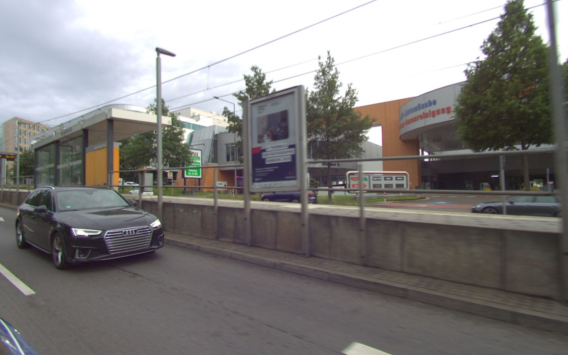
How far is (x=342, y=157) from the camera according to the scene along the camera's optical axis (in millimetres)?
5333

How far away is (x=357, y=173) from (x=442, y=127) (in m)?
52.4

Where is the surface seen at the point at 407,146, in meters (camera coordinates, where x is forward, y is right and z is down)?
(62.04, 23.07, -5.58)

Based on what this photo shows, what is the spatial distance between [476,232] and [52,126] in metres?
37.3

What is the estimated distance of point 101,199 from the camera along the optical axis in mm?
7962

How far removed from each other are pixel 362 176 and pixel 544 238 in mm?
2256

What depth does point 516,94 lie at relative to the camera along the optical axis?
2023 centimetres

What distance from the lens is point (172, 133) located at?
48.9m

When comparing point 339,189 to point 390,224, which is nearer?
point 390,224

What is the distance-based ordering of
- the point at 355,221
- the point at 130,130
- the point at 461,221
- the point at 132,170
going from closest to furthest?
1. the point at 461,221
2. the point at 355,221
3. the point at 132,170
4. the point at 130,130

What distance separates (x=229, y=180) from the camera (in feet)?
205

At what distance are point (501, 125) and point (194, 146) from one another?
44473 mm

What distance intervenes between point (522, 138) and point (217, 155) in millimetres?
47850

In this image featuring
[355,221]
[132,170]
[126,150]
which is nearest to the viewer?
[355,221]

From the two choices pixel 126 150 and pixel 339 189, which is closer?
pixel 339 189

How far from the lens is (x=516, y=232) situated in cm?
391

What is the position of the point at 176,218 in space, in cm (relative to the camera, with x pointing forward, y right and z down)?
(849, -284, 106)

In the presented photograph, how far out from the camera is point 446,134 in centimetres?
5805

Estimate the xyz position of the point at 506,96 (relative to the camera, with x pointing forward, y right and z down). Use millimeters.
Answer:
(20343, 13510, -4796)

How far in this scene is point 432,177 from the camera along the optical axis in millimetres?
67009

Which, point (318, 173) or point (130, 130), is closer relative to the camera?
point (130, 130)

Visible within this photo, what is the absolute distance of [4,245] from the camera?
25.0 feet

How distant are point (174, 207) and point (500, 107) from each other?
2091cm
